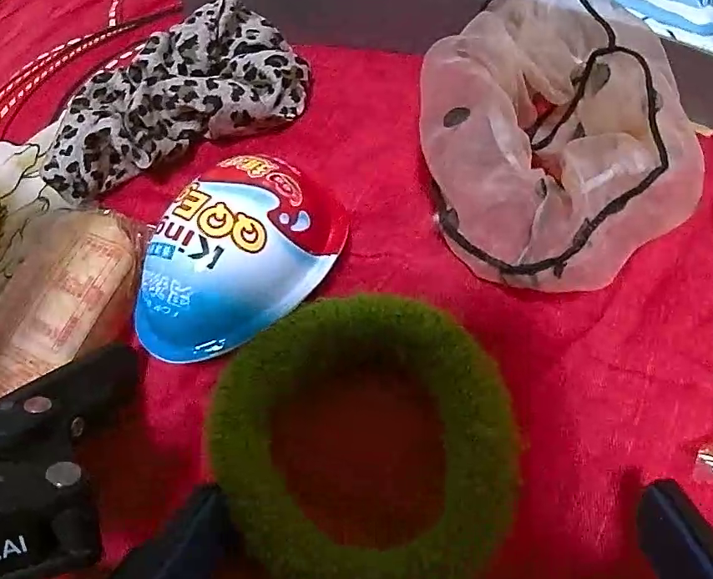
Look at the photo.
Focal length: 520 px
Determine whether the spot at pixel 352,128 is positioned farther from the camera than the spot at pixel 139,496. yes
Find the distance between the green scrunchie at 363,455 and the camera. 0.124 meters
Which is nearest the camera out of the spot at pixel 589,292 and the spot at pixel 21,499? the spot at pixel 21,499
Is the spot at pixel 301,495 at less than 0.06 meters from the camera? no
The spot at pixel 105,279 is how far from the camera? 0.138 meters
